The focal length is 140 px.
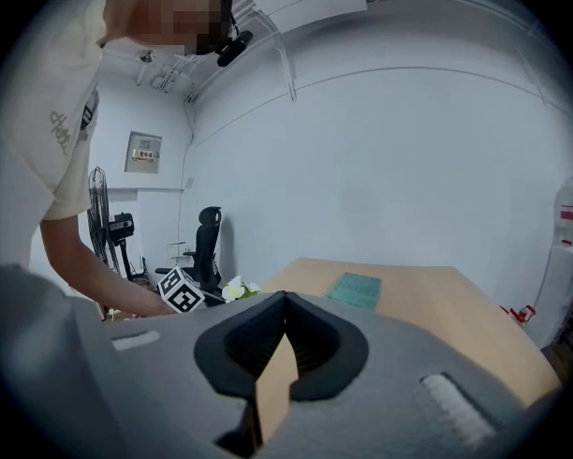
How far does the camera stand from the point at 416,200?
0.632 m

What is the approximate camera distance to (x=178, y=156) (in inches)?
62.07

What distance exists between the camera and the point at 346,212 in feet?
2.773

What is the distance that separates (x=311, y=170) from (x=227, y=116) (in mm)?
1262

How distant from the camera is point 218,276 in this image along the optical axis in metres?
1.312

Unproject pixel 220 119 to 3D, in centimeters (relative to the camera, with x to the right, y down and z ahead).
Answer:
(-78.5, -130.0, 132.9)

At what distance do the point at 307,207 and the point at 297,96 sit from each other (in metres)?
0.913

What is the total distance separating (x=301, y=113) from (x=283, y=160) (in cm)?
39.7

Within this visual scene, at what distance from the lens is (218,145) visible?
4.507ft

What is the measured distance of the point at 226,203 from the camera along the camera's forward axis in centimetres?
139.4

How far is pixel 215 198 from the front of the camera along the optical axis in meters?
1.469

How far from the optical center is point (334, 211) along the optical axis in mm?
882

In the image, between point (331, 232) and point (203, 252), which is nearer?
point (331, 232)

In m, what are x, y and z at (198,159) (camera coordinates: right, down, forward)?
(-1.194, -0.932, 1.607)

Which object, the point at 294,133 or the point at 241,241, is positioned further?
the point at 241,241

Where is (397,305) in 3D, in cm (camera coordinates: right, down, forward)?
(38.3, 26.8, 38.7)

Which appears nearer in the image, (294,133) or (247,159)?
(294,133)

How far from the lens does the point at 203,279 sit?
1.127 m

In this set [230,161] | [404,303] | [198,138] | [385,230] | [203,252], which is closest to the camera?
[404,303]

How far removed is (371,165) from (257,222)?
3.150 ft

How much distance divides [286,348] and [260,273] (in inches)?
40.23

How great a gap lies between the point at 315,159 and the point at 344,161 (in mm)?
198

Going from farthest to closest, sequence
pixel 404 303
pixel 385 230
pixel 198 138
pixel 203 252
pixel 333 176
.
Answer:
pixel 198 138 → pixel 203 252 → pixel 333 176 → pixel 385 230 → pixel 404 303
